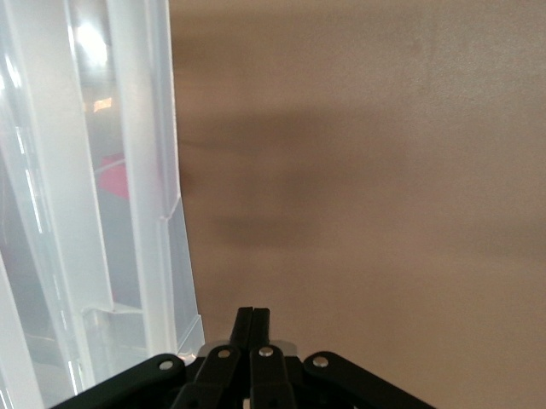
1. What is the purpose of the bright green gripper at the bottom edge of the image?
The gripper at the bottom edge is black rather than bright green, and its purpose is not evident from the image.
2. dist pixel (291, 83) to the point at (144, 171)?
136 millimeters
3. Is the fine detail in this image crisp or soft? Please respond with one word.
Soft
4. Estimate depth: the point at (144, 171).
213 millimeters
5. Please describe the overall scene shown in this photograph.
A translucent plastic container stands on the left, with a small pinkish-red shape visible through its side. A plain brown surface fills most of the remaining view. The black gripper, fitted with several metallic screws, extends into the frame from the bottom.
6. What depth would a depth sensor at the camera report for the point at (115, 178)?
227 millimeters
